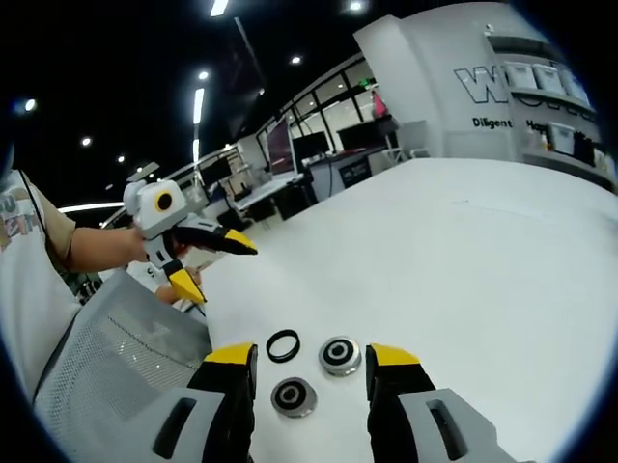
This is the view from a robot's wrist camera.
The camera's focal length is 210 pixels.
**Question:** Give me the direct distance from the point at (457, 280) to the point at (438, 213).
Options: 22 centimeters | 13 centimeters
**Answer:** 22 centimeters

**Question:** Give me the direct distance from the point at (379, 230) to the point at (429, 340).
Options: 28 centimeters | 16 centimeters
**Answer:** 28 centimeters

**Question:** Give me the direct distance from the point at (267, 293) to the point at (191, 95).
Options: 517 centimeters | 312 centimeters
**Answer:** 312 centimeters

